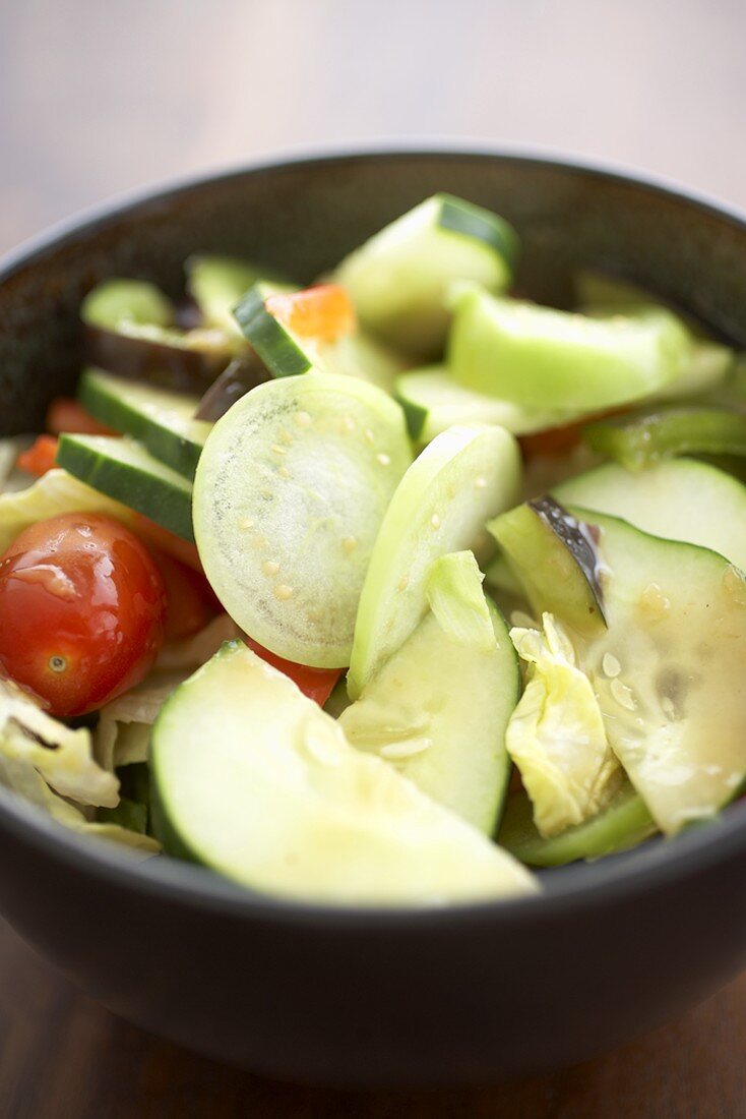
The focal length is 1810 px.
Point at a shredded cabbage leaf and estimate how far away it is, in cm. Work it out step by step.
Pixel: (559, 731)
Opposite edges: (544, 615), (575, 824)
Span in pixels = sqrt((575 - 544)^2 + (824 - 615)^2) = 211 px
Physical span ≈ 3.2 cm
Distance = focal length * physical span / span in pixels = 1810 * 3.2 / 211 = 27.5 cm
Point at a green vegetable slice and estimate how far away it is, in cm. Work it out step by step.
Pixel: (305, 801)
Opposite edges: (158, 723), (531, 891)
Span in pixels = sqrt((531 - 158)^2 + (891 - 723)^2) = 409 px
Physical span ≈ 5.7 cm
Distance = focal length * physical span / span in pixels = 1810 * 5.7 / 409 = 25.2 cm
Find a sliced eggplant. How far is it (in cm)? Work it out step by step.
Pixel: (150, 337)
Opposite edges: (81, 305), (222, 370)
Span in pixels = sqrt((222 - 81)^2 + (370 - 305)^2) = 155 px
Physical span ≈ 3.0 cm
Distance = focal length * physical span / span in pixels = 1810 * 3.0 / 155 = 35.0 cm
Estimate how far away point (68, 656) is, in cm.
28.6
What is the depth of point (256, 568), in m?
0.286
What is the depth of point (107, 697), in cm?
29.4
